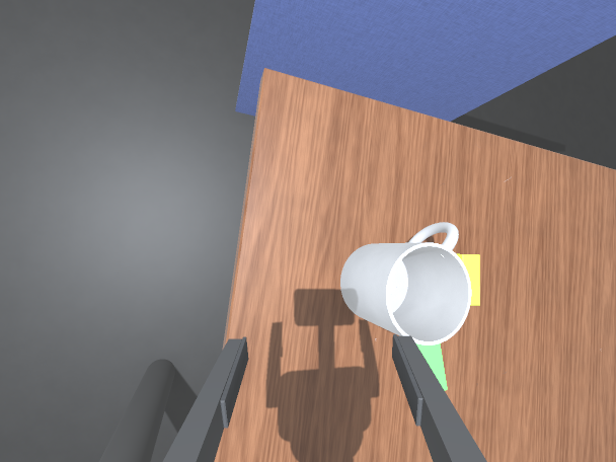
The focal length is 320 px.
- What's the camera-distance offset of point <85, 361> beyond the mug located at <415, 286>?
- About 67.3 centimetres further away.
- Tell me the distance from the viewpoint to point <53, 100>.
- That's 101.1 centimetres.
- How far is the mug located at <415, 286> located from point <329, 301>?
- They're about 9.3 centimetres apart.
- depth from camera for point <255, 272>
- It's about 30.2 centimetres away.
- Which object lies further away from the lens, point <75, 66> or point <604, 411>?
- That would be point <75, 66>.
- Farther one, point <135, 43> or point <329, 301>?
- Probably point <135, 43>.
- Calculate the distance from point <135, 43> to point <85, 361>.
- roughly 106.5 centimetres
